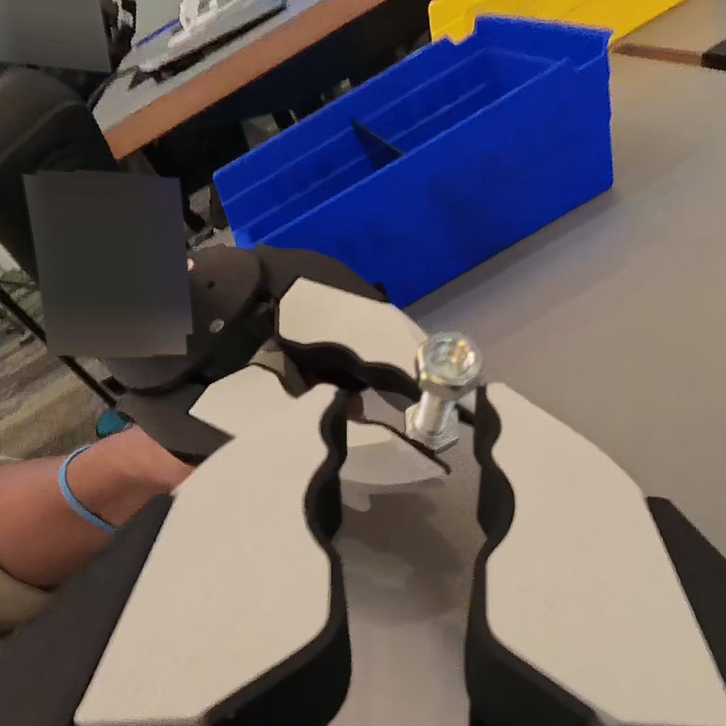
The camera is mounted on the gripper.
sensor-to-point at column 153, row 590 distance ... 7.6 cm
depth at the point at column 49, row 632 ... 7.1 cm
point-to-point distance the point at column 14, row 389–the point at column 711, row 385 ... 329.4 cm
more distant of the point at column 14, row 389 / the point at column 185, row 536 ... the point at column 14, row 389
the point at column 711, row 385 or the point at column 535, row 686 farther away ... the point at column 711, row 385
